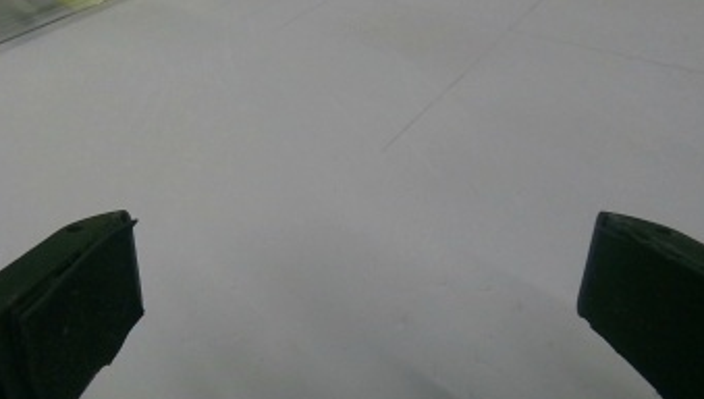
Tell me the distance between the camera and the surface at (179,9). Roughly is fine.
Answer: 12 inches
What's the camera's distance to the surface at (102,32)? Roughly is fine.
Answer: 11 inches
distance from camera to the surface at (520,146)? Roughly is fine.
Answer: 8 inches
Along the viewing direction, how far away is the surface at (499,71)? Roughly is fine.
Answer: 9 inches
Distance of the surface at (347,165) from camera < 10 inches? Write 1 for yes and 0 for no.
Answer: 1
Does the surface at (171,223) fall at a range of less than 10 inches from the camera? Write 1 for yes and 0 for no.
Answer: 1
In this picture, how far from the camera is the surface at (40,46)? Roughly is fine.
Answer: 11 inches
